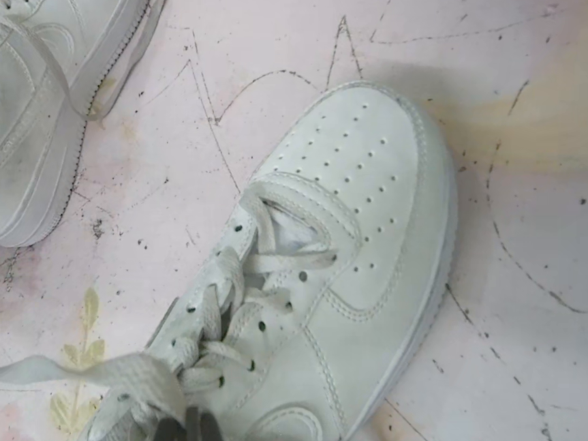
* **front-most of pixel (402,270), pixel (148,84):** pixel (402,270)
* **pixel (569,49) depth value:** 257 mm
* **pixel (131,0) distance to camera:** 320 mm
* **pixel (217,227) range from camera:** 285 mm
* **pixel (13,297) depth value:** 316 mm
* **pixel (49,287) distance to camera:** 310 mm
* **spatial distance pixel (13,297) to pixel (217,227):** 175 mm
